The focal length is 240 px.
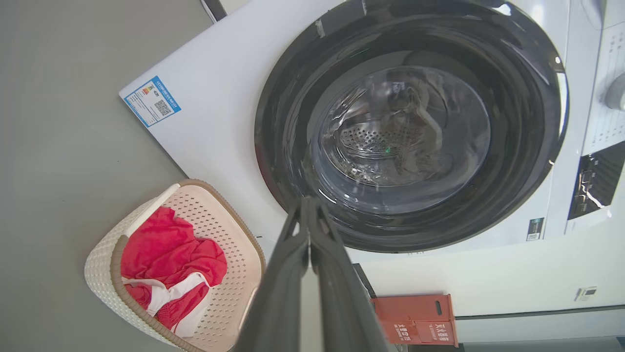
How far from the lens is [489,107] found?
1.145 ft

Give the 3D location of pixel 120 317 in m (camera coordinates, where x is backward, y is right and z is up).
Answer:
(-0.400, -0.328, -0.256)

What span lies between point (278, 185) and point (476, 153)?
0.37 meters

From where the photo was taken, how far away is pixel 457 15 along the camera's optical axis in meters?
0.27

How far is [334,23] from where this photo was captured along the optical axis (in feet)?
0.99

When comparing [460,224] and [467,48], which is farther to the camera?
[460,224]

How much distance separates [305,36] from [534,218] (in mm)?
543

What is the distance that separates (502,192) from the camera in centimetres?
41.2

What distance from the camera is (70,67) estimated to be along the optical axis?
429 mm

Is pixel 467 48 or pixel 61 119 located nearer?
pixel 467 48

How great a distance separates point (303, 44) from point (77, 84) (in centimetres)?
44.2

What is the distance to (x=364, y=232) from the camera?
53.8 cm

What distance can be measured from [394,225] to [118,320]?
549mm

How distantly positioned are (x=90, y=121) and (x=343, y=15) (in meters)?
0.49

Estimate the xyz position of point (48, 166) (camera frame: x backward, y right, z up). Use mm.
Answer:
(-365, -418, 3)

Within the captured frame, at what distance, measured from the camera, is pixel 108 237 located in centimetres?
37.4

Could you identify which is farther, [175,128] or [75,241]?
[175,128]

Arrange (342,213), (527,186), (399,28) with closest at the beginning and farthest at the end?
(399,28) → (527,186) → (342,213)

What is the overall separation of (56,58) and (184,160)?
287 millimetres

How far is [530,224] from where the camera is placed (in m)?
0.47

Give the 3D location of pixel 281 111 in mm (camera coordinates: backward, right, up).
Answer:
(-404, -48, 97)

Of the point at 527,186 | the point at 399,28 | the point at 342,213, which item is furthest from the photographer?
the point at 342,213

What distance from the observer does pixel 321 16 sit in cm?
30.7
